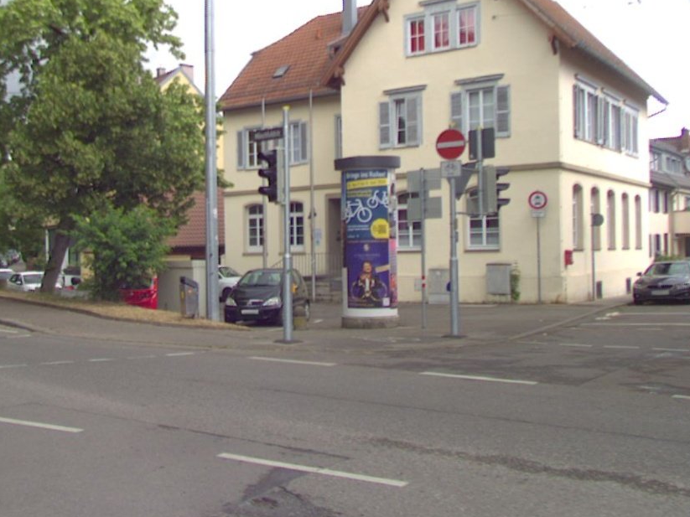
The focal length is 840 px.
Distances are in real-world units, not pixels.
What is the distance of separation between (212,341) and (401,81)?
17929 millimetres

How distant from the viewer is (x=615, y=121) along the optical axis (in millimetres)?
34796

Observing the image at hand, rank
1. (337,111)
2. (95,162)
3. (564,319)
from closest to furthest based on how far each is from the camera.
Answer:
(95,162)
(564,319)
(337,111)

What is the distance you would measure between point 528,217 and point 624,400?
19.6m

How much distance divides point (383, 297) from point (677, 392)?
1091 centimetres

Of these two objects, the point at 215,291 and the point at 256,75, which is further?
the point at 256,75

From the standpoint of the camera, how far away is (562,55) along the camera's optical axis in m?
28.5

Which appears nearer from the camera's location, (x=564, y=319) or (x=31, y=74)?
(x=564, y=319)

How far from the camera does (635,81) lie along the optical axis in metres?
33.9

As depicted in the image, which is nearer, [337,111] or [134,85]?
[134,85]

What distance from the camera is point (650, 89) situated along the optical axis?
3593cm

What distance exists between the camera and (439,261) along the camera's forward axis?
30349 millimetres

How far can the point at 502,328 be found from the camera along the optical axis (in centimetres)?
1956

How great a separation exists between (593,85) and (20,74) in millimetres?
19992

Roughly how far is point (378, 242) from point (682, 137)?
2155 inches

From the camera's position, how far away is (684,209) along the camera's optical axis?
53750 mm

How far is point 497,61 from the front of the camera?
29.1 metres

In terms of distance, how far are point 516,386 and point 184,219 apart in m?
13.6

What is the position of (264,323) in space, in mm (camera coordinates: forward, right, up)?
(22311, -2170, -1666)

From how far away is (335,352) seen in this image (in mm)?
13904

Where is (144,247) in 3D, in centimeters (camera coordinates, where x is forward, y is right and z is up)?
(1965, -482, 24)

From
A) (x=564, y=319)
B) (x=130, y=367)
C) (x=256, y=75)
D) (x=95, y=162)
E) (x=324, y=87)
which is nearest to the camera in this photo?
(x=130, y=367)

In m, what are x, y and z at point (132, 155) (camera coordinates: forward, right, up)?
(21.16, -5.52, 2.60)
